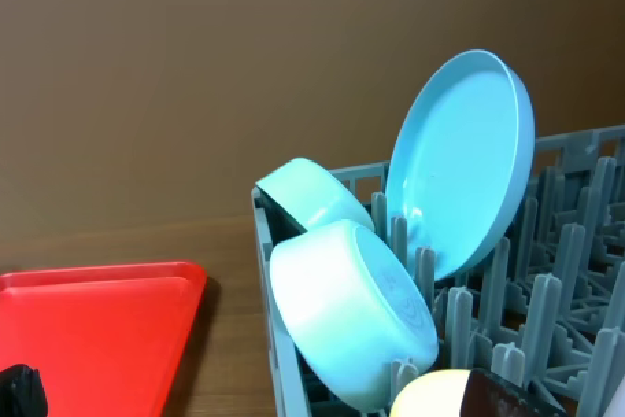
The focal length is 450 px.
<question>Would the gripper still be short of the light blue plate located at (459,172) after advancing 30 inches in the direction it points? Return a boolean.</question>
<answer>False</answer>
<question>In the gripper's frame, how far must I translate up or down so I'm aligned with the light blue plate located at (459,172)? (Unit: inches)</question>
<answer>down 1.7</answer>
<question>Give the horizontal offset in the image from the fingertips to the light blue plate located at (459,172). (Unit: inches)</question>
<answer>right 6.9</answer>
